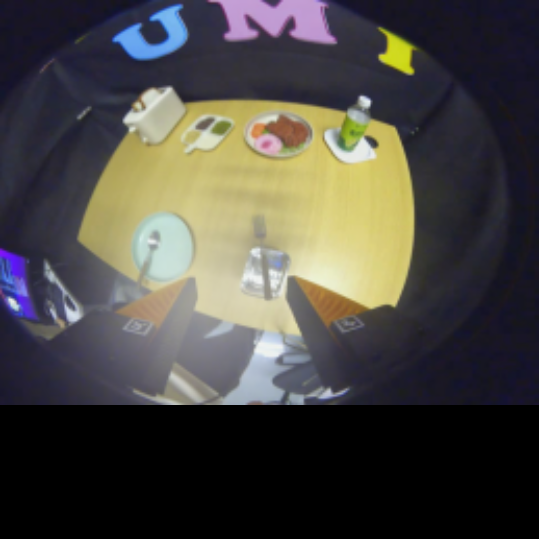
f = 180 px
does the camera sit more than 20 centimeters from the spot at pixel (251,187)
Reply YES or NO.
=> YES
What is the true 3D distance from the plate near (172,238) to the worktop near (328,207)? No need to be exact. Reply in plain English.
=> Approximately 41 centimeters.
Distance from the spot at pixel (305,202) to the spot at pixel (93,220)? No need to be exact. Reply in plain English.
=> Approximately 76 centimeters.
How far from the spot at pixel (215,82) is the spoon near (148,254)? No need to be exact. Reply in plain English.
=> I'd say 74 centimeters.
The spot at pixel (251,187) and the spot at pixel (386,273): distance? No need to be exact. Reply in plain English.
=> About 44 centimeters, straight-line.
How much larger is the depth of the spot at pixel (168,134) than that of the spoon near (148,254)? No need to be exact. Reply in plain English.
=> Something like 17 centimeters.
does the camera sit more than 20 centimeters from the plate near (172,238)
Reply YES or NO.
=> YES
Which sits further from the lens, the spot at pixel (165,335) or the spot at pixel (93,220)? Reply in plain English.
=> The spot at pixel (93,220) is deeper.
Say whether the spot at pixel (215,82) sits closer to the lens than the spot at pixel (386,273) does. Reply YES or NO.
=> NO
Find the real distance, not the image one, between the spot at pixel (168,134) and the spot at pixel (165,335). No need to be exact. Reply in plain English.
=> I'd say 72 centimeters.
